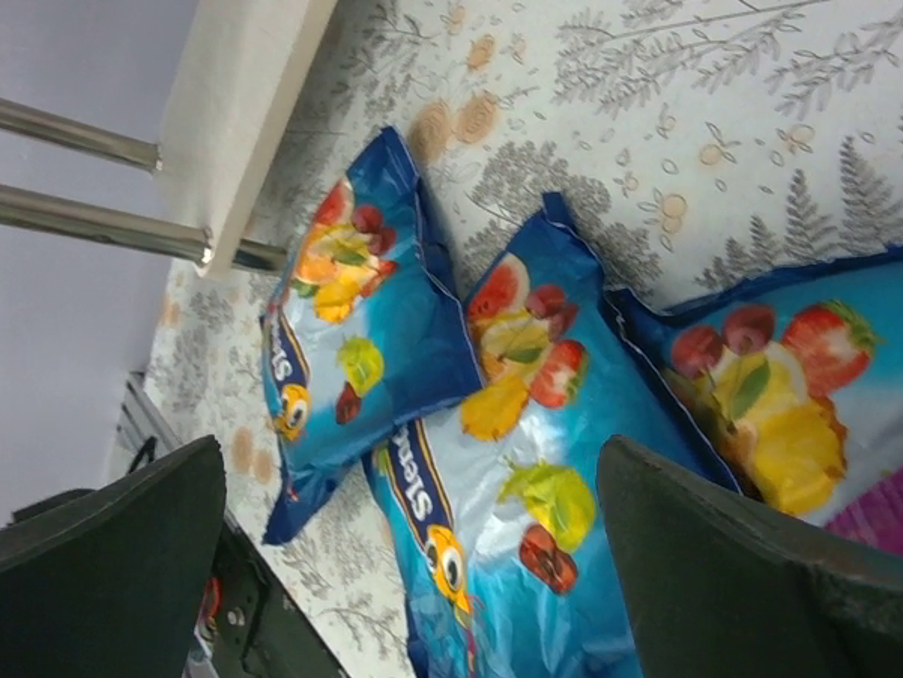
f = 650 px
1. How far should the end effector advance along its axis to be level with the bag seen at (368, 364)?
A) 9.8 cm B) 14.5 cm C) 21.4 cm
B
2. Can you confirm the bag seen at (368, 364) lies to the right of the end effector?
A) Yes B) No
B
